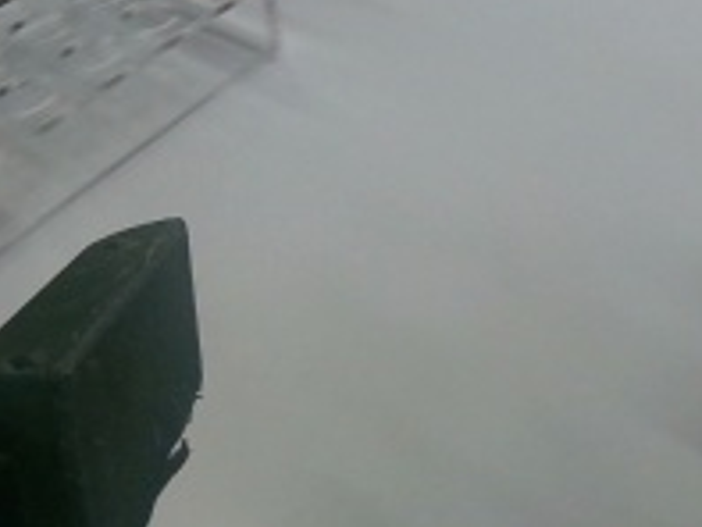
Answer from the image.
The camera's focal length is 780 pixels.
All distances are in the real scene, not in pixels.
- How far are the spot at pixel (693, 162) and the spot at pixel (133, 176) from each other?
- 0.177 metres
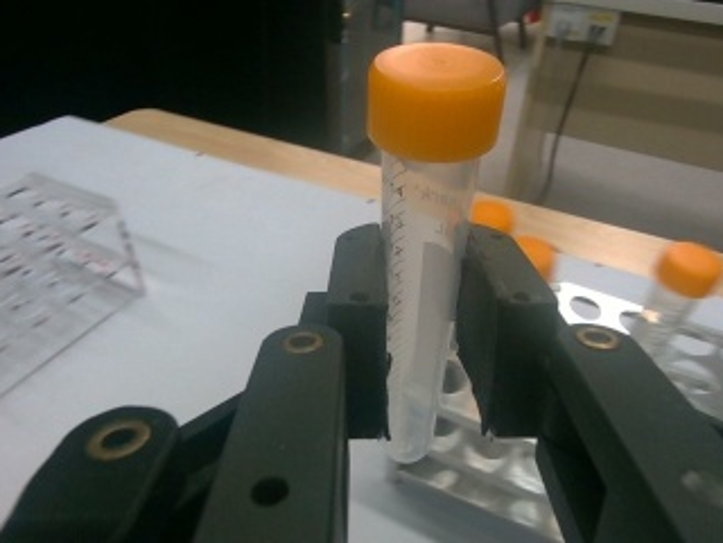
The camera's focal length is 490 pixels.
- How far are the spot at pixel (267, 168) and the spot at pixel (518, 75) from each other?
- 2.958 metres
